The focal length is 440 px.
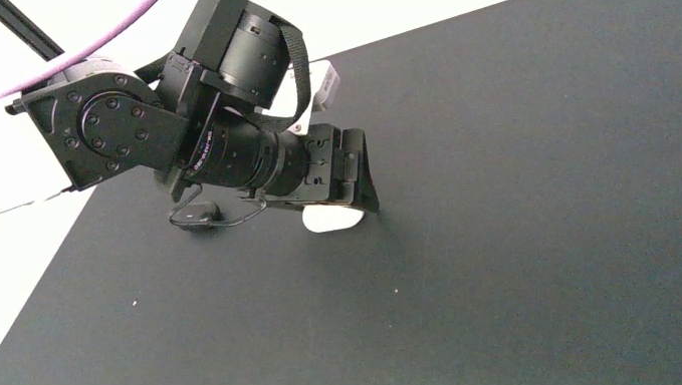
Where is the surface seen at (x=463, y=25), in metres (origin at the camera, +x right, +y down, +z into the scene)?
(0.151, -0.207, 0.552)

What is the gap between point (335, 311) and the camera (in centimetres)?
38.6

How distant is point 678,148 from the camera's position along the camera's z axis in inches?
13.41

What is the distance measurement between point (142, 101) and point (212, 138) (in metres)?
0.051

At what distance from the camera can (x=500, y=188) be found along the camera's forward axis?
0.387 m

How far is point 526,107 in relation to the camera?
42.9cm

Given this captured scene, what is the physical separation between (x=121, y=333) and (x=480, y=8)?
1.954 feet

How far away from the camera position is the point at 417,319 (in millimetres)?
349

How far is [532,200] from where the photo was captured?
367mm

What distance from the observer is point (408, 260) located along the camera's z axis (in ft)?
1.264

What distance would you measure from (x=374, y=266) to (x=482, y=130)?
6.76 inches

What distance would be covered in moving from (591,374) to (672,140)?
7.62 inches

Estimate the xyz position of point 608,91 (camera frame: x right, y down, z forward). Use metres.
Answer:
(0.235, -0.089, 0.399)

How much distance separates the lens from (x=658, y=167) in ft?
1.108

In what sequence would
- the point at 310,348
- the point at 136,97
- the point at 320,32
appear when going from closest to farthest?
the point at 136,97, the point at 310,348, the point at 320,32

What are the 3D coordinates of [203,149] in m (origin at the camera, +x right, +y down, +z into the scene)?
(-0.088, -0.027, 0.274)

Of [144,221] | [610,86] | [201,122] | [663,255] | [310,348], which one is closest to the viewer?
[201,122]

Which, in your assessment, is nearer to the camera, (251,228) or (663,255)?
(663,255)

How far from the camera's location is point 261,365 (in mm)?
386

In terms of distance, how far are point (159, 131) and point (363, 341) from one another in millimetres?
229

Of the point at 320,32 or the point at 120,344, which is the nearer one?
the point at 120,344

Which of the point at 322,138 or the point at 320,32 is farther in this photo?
the point at 320,32

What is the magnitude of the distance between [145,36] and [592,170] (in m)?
0.708
